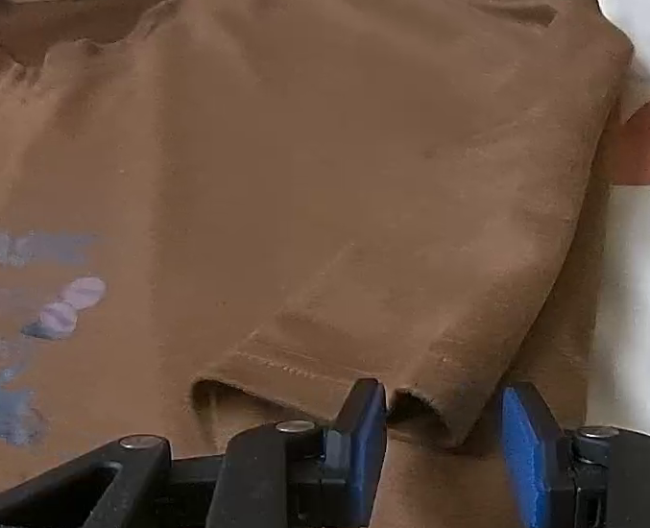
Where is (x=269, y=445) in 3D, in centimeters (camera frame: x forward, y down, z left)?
(9.3, 2.4, 0.8)

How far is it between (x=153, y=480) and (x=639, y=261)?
184 mm

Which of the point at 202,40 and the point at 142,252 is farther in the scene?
the point at 202,40

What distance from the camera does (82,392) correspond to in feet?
0.83

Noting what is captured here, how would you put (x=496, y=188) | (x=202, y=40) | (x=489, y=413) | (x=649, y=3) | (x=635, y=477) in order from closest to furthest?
(x=635, y=477), (x=489, y=413), (x=496, y=188), (x=649, y=3), (x=202, y=40)

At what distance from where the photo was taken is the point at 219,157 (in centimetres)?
29.4

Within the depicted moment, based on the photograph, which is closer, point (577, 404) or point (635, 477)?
point (635, 477)

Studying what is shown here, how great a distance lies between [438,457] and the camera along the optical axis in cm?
19.0

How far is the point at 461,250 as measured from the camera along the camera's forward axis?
224 mm

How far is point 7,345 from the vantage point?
268 millimetres

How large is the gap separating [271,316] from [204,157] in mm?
89

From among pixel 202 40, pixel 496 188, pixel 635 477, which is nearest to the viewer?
pixel 635 477

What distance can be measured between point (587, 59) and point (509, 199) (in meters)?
0.08

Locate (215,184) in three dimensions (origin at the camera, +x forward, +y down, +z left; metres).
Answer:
(0.288, -0.032, 0.045)

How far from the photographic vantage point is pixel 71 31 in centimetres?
37.1

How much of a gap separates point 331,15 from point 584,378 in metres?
0.20

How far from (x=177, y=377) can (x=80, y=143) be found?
0.13m

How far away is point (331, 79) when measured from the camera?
29.9 centimetres

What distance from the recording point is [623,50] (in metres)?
0.26

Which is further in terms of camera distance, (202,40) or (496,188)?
(202,40)

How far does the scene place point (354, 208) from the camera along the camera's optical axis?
262mm

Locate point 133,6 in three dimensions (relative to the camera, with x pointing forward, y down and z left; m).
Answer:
(0.364, -0.138, 0.109)
